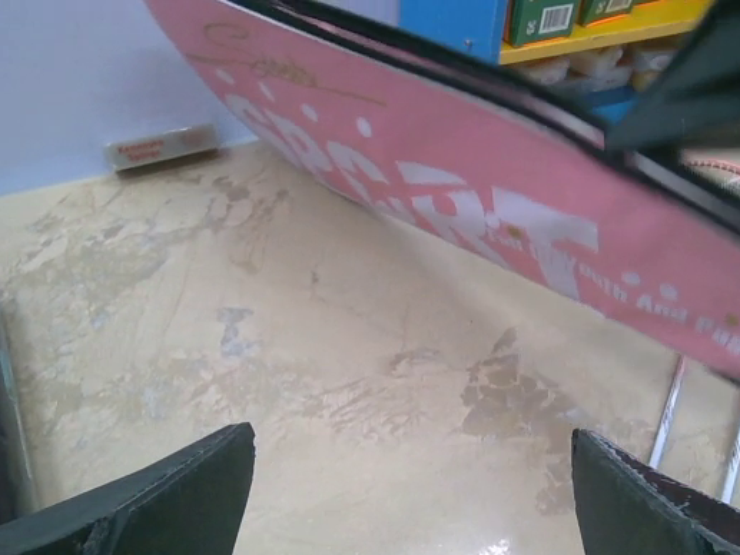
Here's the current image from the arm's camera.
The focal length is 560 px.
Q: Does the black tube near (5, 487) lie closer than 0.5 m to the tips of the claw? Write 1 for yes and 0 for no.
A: 1
